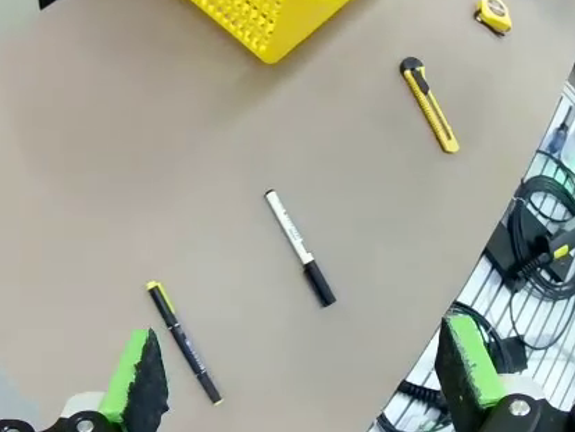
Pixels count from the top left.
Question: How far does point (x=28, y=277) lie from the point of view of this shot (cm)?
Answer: 44.3

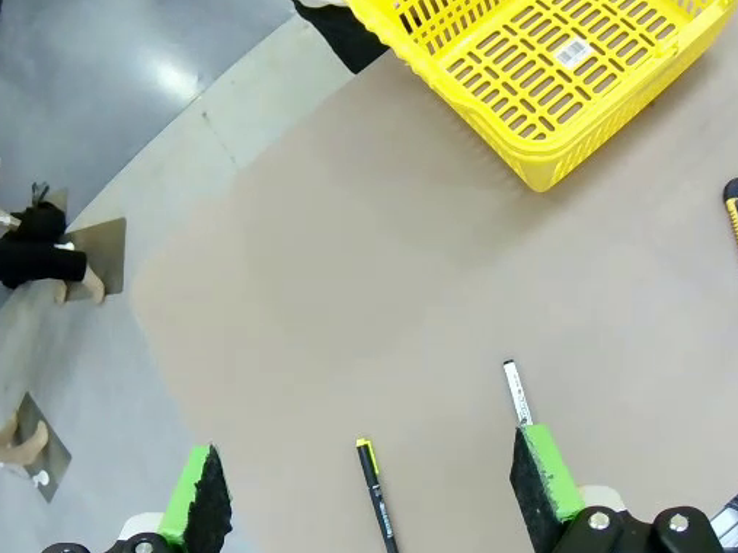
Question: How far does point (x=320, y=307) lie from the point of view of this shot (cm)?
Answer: 53.7

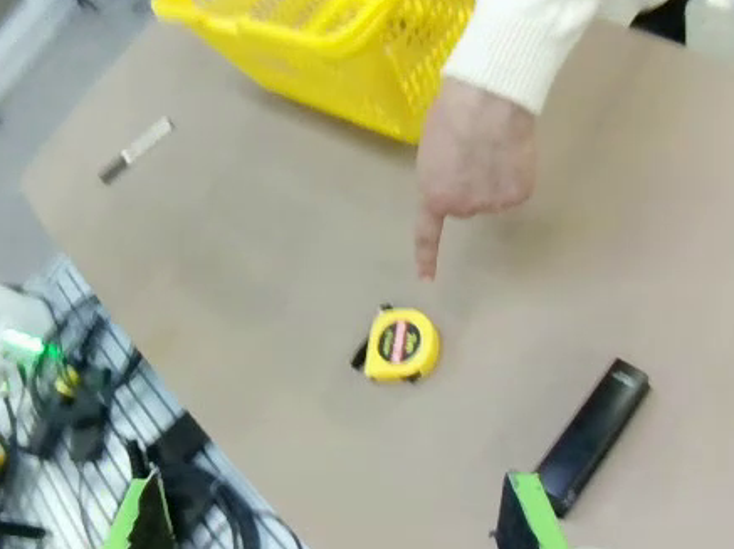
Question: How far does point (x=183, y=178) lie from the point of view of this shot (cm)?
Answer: 76.1

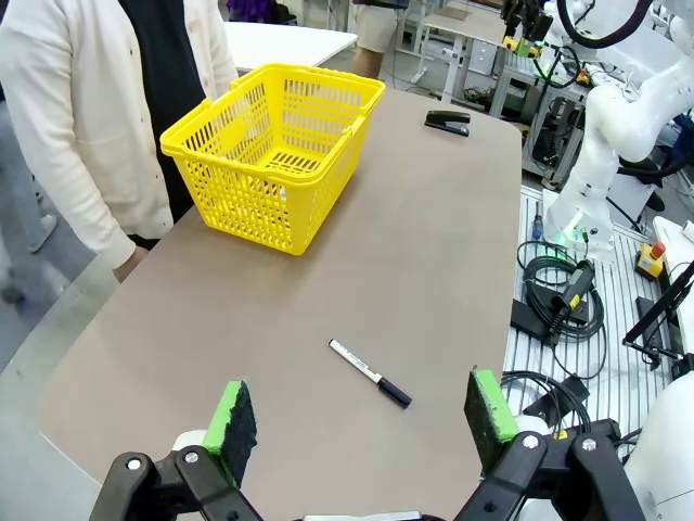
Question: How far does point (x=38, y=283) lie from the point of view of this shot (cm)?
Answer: 160.0

